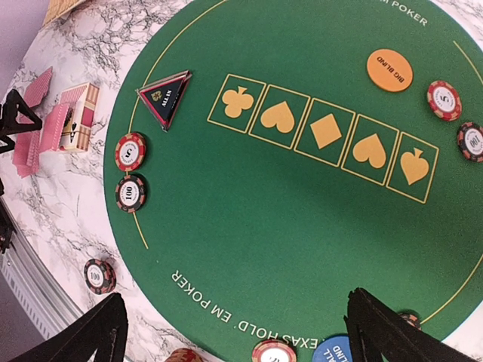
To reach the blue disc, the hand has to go right.
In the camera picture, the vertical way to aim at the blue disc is down.
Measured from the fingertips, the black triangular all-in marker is 239 mm away.
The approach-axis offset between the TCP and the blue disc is 41 mm.
